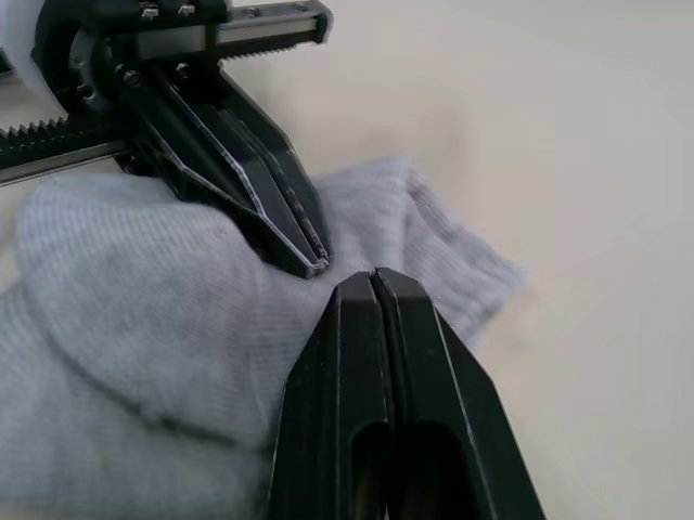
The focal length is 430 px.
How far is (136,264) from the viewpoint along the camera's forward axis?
85 millimetres

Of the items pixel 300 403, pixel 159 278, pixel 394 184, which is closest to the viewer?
pixel 300 403

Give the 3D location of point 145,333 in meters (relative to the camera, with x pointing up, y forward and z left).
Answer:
(-0.014, 0.076, 0.036)

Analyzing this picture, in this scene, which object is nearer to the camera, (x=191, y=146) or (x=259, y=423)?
(x=259, y=423)

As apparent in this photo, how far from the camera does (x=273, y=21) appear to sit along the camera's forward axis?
0.137m

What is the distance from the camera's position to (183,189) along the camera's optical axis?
10.7cm

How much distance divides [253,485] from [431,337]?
0.037 m

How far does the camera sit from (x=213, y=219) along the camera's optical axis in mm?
98

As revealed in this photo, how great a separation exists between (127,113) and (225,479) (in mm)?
97

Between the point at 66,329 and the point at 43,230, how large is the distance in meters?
0.030

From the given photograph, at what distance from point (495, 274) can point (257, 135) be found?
3.02 inches

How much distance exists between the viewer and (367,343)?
65mm

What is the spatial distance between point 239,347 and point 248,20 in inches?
4.01

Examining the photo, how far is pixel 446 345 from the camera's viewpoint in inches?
2.64

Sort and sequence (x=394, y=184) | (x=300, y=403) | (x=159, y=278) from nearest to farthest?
1. (x=300, y=403)
2. (x=159, y=278)
3. (x=394, y=184)

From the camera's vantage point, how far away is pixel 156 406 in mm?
70

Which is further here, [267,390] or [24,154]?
[24,154]

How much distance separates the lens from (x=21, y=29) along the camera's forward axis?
119mm

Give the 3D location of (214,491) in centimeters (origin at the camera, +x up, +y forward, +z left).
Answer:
(-3.7, 6.6, 2.1)

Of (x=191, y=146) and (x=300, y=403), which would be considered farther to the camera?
(x=191, y=146)

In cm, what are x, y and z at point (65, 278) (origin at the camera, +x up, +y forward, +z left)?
(-0.4, 8.1, 5.4)

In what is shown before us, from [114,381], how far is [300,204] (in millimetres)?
63

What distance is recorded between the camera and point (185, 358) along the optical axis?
0.075m
